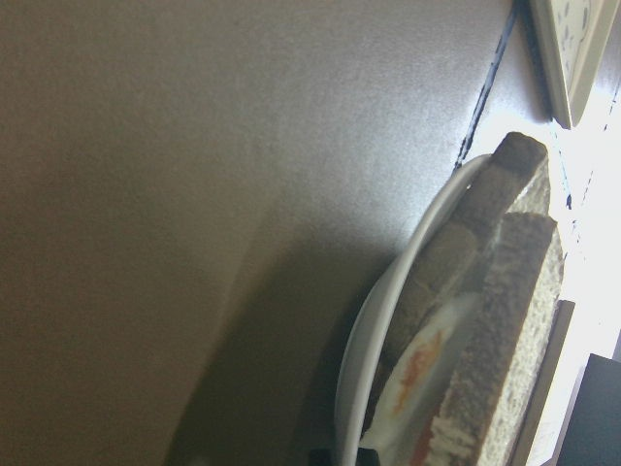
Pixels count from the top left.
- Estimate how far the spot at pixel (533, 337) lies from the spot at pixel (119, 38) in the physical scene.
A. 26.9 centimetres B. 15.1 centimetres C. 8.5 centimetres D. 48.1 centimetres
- B.
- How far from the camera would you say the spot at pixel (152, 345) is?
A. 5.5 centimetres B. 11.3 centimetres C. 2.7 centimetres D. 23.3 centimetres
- B.
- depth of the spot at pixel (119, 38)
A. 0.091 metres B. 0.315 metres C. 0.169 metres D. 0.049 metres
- A.
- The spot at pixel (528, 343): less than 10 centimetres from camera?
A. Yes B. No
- B.
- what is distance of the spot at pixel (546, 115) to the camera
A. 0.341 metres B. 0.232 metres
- A.
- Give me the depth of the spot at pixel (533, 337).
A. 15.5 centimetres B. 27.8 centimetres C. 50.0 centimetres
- A.
